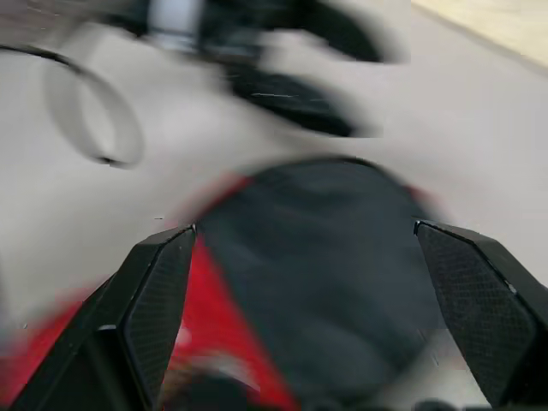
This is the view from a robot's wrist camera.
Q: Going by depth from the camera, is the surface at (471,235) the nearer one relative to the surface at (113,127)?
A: Yes
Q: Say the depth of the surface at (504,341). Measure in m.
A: 0.065 meters
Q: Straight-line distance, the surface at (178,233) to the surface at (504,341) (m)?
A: 0.078 meters
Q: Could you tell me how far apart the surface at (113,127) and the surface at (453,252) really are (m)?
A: 0.311 meters
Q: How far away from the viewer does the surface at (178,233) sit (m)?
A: 0.092 meters
